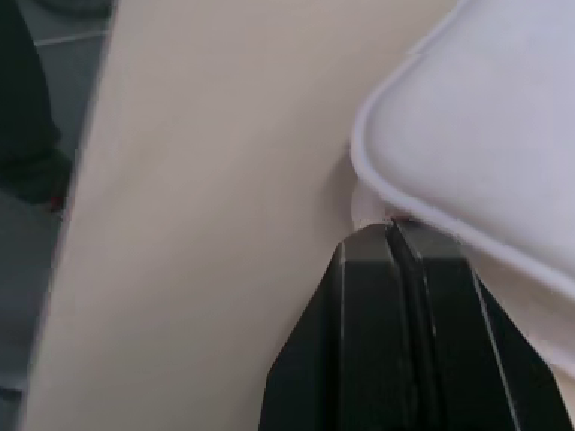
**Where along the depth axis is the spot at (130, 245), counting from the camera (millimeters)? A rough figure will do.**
116 mm.

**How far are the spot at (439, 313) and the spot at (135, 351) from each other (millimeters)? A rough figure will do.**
60 mm.

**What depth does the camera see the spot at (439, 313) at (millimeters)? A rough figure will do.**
63 mm.

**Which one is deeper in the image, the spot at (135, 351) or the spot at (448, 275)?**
The spot at (135, 351).

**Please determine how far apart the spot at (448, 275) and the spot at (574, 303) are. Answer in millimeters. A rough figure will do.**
26 mm.

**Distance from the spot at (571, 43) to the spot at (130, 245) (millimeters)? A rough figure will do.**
90 mm.

